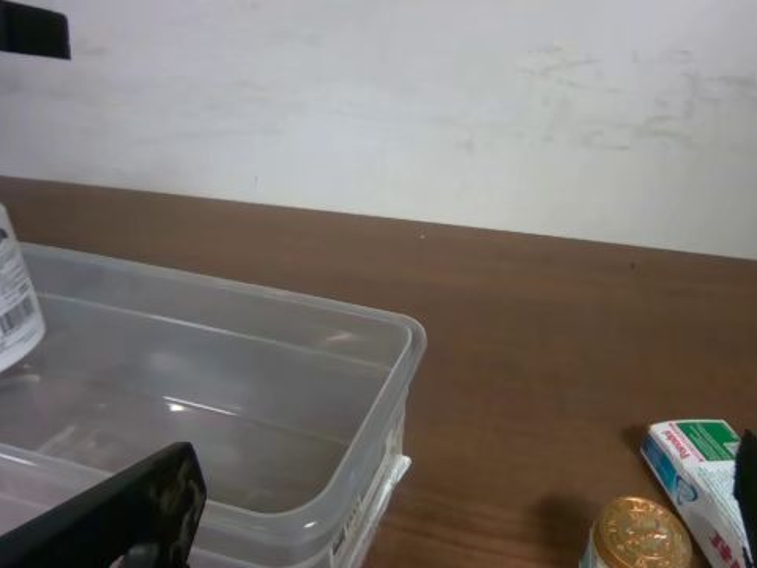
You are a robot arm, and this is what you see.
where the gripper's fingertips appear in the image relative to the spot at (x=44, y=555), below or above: Above
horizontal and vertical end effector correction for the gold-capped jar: Right by 82 mm and down by 121 mm
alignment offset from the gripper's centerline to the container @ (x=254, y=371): Left by 118 mm and down by 106 mm
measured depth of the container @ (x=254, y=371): 308 mm
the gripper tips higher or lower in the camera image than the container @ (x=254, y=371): Lower
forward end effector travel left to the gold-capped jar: 83 mm
